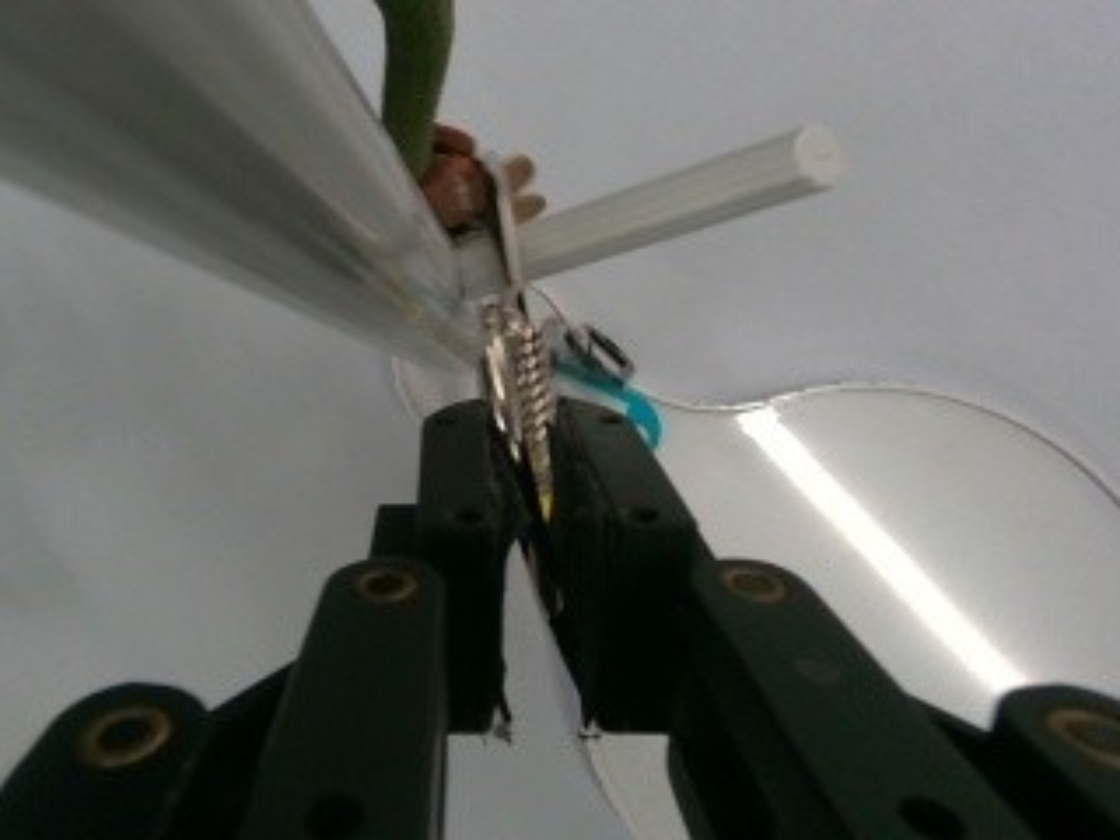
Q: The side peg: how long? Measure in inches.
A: In the real world, the longest dimension of the side peg is about 1.5 inches.
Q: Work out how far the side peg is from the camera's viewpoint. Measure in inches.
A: Along the camera's viewing axis, the side peg is 3.4 inches out.
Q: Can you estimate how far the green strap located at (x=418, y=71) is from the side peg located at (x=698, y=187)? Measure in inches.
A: A straight line from the side peg to the green strap would be 1.4 inches long.
